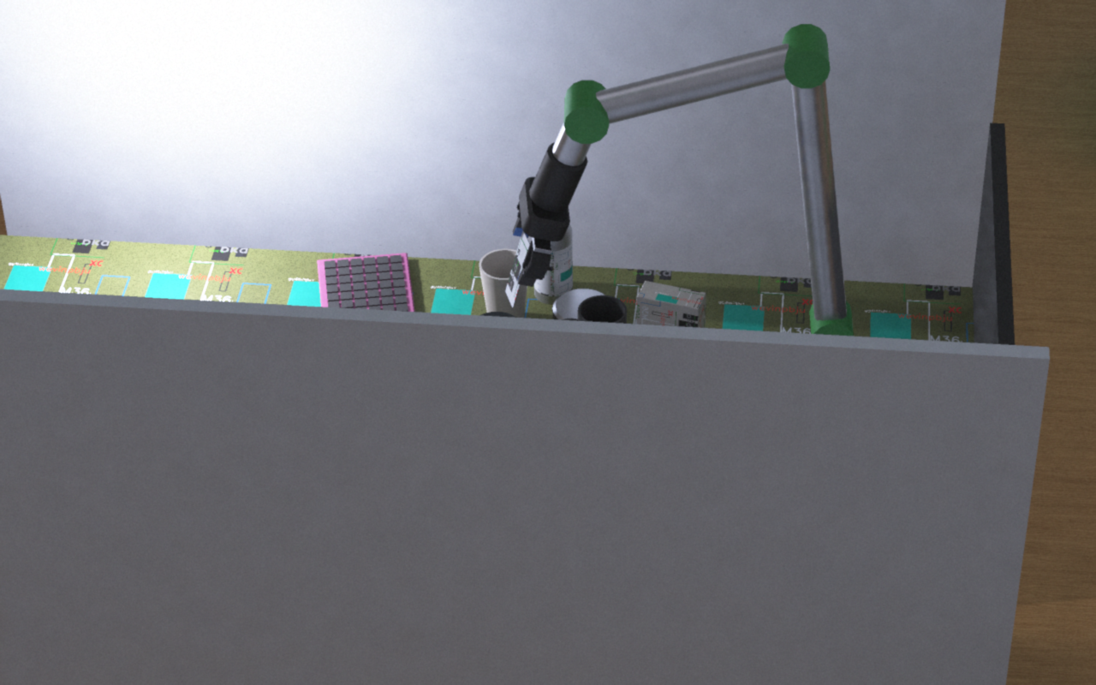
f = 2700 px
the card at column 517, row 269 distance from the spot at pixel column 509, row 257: 34 cm.
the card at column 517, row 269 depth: 342 cm.
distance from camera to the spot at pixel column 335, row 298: 381 cm.
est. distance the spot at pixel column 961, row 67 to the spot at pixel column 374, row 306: 90 cm.
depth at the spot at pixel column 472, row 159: 405 cm.
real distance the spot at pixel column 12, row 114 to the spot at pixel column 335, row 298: 65 cm.
